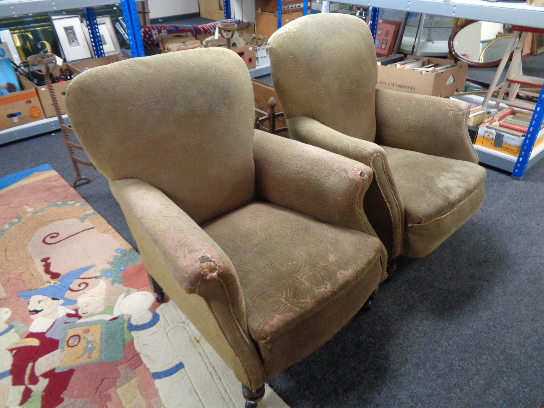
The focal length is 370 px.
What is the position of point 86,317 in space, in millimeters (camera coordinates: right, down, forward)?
(-673, 414, 1358)

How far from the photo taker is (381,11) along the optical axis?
415cm

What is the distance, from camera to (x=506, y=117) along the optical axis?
2322 mm

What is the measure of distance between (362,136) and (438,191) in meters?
0.46

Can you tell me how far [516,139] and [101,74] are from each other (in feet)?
7.00

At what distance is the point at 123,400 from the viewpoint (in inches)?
43.1

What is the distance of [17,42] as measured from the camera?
3543mm

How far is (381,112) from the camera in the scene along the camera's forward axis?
1692 millimetres

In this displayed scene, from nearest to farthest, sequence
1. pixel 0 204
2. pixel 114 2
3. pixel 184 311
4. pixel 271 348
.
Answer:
pixel 271 348
pixel 184 311
pixel 0 204
pixel 114 2

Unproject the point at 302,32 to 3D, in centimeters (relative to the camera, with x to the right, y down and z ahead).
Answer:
(12, -66, 144)

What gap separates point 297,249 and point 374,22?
232 cm

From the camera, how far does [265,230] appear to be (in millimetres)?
1159

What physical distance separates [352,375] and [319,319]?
331 mm

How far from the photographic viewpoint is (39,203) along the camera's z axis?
6.48 ft

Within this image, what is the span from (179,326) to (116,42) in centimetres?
304

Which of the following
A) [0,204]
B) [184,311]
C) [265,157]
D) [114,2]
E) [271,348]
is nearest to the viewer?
[271,348]

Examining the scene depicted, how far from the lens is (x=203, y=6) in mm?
5781

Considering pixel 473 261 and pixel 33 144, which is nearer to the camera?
pixel 473 261

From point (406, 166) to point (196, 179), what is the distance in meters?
0.83

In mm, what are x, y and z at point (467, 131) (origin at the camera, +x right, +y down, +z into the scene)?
(792, -294, 1514)

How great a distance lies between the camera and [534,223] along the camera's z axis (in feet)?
5.87

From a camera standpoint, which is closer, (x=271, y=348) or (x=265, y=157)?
(x=271, y=348)
